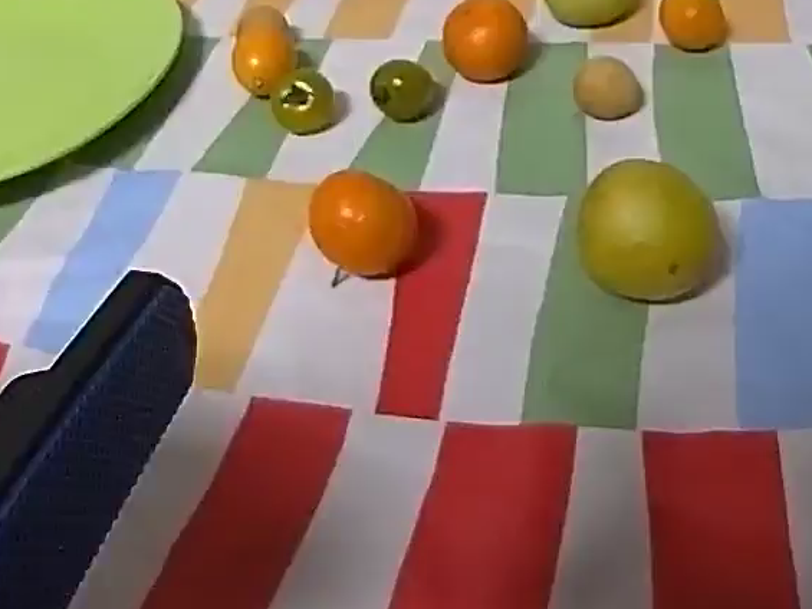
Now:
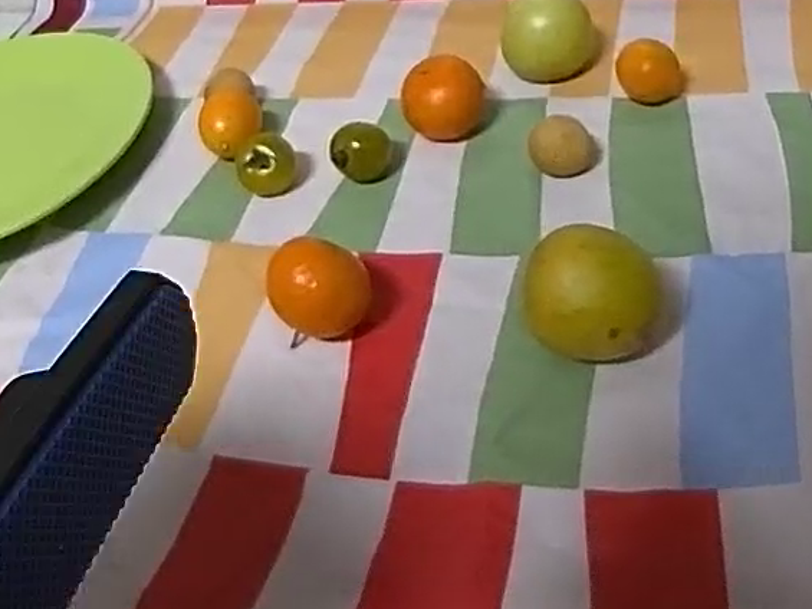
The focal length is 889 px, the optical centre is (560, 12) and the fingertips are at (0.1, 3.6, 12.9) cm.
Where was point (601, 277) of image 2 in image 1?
[662, 212]
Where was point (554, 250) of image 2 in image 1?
[611, 184]
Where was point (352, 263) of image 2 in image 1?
[398, 198]
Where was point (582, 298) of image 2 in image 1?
[643, 233]
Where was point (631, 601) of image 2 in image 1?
[691, 545]
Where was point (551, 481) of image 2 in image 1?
[606, 422]
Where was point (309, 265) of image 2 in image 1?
[355, 198]
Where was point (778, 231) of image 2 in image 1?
out of view
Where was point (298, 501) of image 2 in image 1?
[341, 445]
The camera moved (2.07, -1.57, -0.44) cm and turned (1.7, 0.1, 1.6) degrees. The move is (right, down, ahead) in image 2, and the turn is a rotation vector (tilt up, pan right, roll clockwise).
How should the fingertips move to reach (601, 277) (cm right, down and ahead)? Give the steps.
In image 1: (662, 212)
Lens distortion: small
Corrected for the turn = (662, 212) rotated by (-1.7, -0.1, -1.6) degrees = (667, 237)
Disparity in x = 667 - 601 = 66 px
Pixels from centre = 667 - 560 = 107 px
Depth = (focal length × move right - pixels from centre × move ahead) / disparity = (889 × 2.07 - 107 × (-0.44)) / 66 = (1840.23 - (-47.08)) / 66 = 1887.31 / 66 = 28.6 cm
Right of the camera ≈ 1.4 cm
Down from the camera ≈ 8.8 cm
From the fingertips = (right, down, depth) - fingertips = (1.4, 8.8, 28.6) - (0.1, 3.6, 12.9) = (1.3, 5.2, 15.7) cm
Between the fingers? no
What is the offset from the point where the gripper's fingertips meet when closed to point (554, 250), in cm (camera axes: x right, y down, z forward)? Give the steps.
In image 1: (611, 184)
Lens distortion: small
Corrected for the turn = (611, 184) rotated by (-1.7, -0.1, -1.6) degrees = (615, 210)
Disparity in x = 615 - 554 = 61 px
Pixels from centre = 615 - 560 = 55 px
Depth = (focal length × move right - pixels from centre × move ahead) / disparity = (889 × 2.07 - 55 × (-0.44)) / 61 = (1840.23 - (-24.2)) / 61 = 1864.43 / 61 = 30.6 cm
Right of the camera ≈ -0.2 cm
Down from the camera ≈ 8.4 cm
From the fingertips = (right, down, depth) - fingertips = (-0.2, 8.4, 30.6) - (0.1, 3.6, 12.9) = (-0.3, 4.8, 17.7) cm
Between the fingers? no
